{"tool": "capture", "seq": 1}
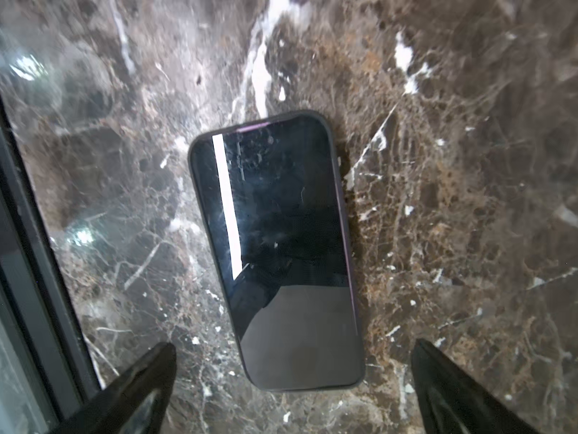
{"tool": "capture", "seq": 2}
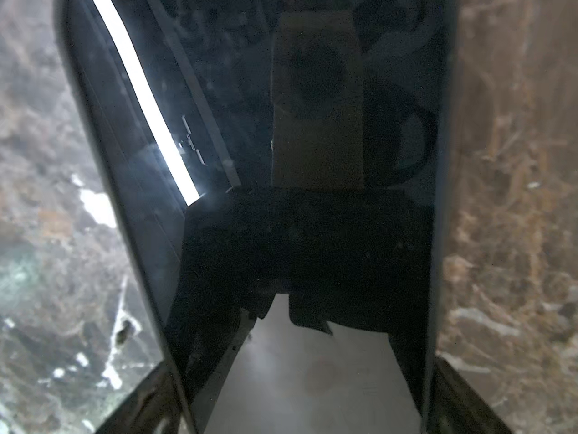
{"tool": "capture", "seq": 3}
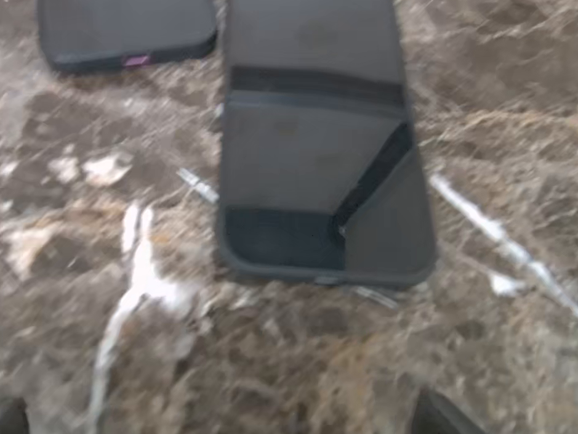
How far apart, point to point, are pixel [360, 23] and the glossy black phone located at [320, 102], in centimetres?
About 4.4 centimeters
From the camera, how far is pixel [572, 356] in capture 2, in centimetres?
About 9.6 centimeters
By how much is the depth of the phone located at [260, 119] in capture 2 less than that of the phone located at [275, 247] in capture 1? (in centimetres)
6.6 centimeters
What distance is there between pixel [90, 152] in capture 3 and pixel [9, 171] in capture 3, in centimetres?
About 2.9 centimeters
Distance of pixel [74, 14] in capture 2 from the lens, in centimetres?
About 6.5 centimeters
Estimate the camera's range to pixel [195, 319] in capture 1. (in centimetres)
About 16.1 centimeters
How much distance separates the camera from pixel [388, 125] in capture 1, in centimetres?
About 11.7 centimeters
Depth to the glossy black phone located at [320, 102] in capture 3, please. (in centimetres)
About 15.9 centimeters
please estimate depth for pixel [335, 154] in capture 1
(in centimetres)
About 12.1 centimeters
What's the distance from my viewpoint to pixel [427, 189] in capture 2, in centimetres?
About 7.6 centimeters
